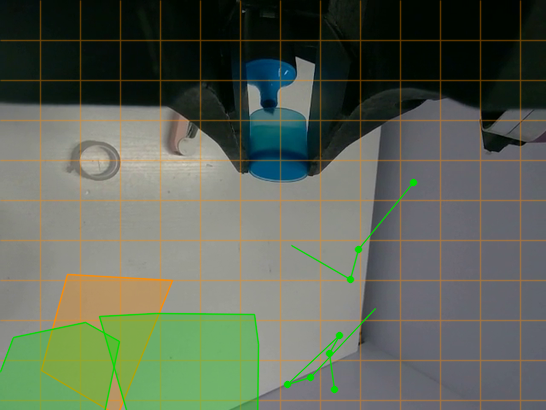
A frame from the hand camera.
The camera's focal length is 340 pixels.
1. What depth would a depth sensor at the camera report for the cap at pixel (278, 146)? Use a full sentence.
The depth of the cap at pixel (278, 146) is 5.5 in.
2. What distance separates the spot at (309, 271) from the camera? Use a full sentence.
Measured from the camera, the spot at (309, 271) is 27.5 in away.
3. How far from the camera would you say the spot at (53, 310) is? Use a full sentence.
The spot at (53, 310) appears at a camera distance of 16.8 in.
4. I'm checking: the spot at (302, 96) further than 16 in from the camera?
Yes
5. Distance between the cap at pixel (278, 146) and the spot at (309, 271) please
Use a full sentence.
The straight-line distance between the cap at pixel (278, 146) and the spot at (309, 271) is 23.1 in.
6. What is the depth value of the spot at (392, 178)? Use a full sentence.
The z-distance from the camera to the spot at (392, 178) is 31.6 in.
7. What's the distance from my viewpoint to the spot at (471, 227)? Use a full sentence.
The spot at (471, 227) has a depth from the camera of 26.3 in.
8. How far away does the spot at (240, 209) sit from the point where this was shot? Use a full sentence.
The spot at (240, 209) appears at a camera distance of 22.6 in.
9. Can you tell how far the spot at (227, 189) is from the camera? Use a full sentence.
The camera sees the spot at (227, 189) at a depth of 21.8 in.
